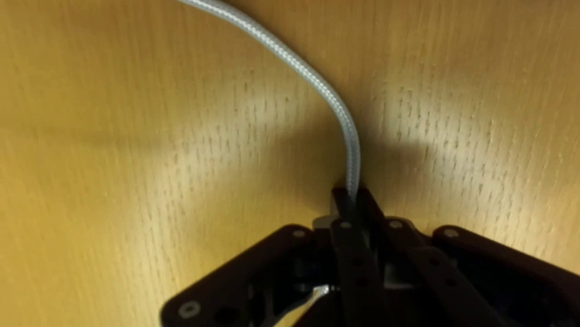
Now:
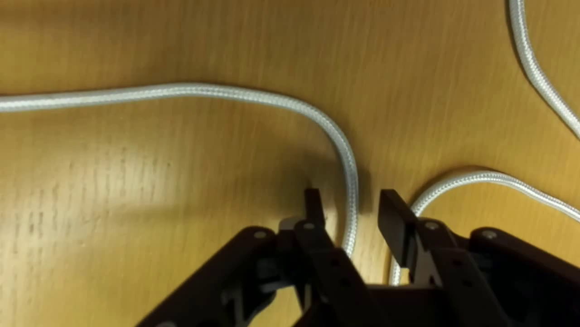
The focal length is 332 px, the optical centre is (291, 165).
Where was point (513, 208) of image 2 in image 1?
out of view
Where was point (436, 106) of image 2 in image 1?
out of view
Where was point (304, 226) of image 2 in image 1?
on the gripper
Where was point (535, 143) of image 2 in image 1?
out of view
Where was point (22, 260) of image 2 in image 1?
[242, 117]
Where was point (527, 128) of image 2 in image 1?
out of view
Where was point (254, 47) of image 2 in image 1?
out of view
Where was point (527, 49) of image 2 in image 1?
out of view
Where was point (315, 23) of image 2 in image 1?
out of view
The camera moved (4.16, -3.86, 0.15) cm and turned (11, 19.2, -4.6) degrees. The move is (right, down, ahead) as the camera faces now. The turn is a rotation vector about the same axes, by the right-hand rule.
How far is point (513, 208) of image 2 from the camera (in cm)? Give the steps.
In image 1: out of view, so can't triangulate
Depth ≈ 20.4 cm
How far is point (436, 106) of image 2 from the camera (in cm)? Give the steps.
In image 1: out of view, so can't triangulate
Depth ≈ 18.0 cm
